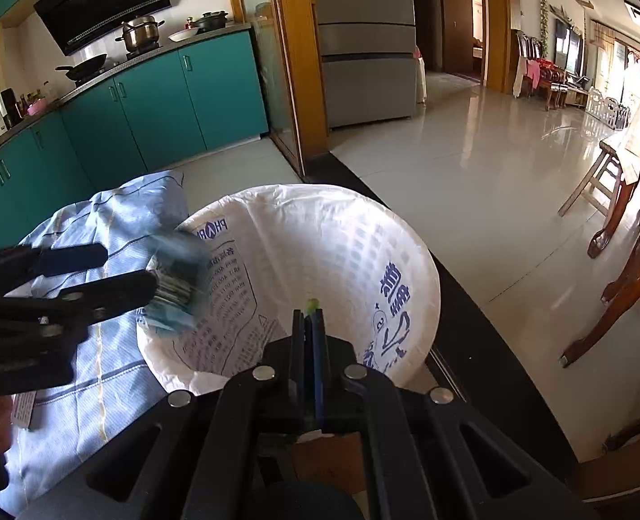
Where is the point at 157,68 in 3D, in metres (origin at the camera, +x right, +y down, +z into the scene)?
(-0.916, -1.077, 1.082)

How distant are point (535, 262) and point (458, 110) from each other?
185.3 cm

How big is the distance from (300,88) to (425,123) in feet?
3.635

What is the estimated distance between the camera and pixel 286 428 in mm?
68

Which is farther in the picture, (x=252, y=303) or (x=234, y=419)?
(x=252, y=303)

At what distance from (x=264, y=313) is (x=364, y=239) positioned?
0.207 metres

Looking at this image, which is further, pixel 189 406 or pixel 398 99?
pixel 398 99

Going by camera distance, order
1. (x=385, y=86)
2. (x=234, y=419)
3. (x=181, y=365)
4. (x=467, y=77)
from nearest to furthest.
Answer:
(x=234, y=419) → (x=181, y=365) → (x=385, y=86) → (x=467, y=77)

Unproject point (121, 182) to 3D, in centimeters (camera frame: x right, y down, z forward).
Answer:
(-130.7, -49.8, 143.3)

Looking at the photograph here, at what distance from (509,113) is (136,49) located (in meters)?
3.271

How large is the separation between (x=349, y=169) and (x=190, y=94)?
1.043 m

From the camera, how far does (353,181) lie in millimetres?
1214

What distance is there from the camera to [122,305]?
0.336ft

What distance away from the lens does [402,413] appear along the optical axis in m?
0.063

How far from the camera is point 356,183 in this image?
1.198 metres

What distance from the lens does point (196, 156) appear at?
5.144 feet

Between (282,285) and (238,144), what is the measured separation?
1537 mm

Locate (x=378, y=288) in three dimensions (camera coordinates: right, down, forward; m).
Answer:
(0.070, 0.034, 0.327)

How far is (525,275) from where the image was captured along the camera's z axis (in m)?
0.794

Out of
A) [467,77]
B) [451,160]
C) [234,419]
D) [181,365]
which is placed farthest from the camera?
[467,77]

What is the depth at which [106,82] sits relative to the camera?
38.32 inches

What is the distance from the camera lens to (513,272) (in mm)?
815

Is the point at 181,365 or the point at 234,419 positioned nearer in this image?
the point at 234,419
